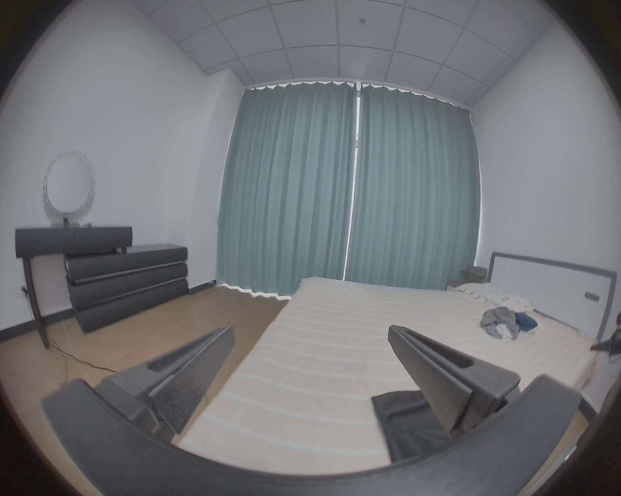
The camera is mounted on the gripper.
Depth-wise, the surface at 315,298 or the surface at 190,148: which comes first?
the surface at 315,298
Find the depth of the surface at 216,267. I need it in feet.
6.9 feet
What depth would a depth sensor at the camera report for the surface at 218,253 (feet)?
6.8 feet
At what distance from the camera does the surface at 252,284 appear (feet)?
6.7 feet
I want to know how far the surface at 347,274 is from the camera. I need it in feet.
5.9 feet
